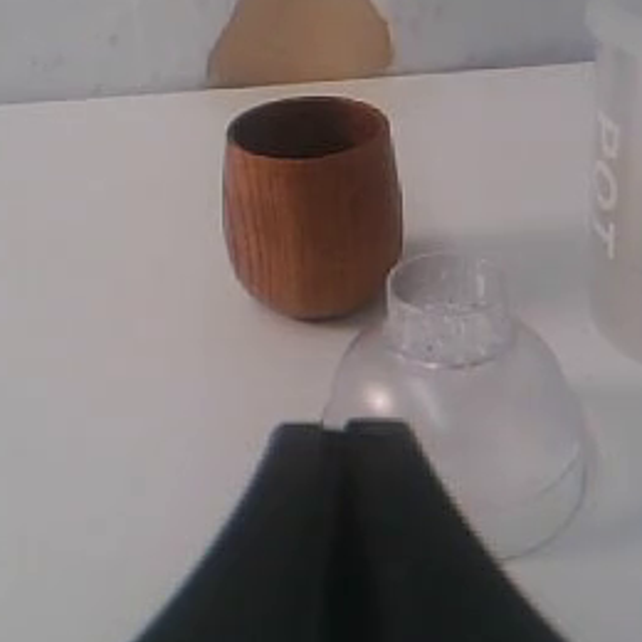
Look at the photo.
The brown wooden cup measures 0.072 m across.
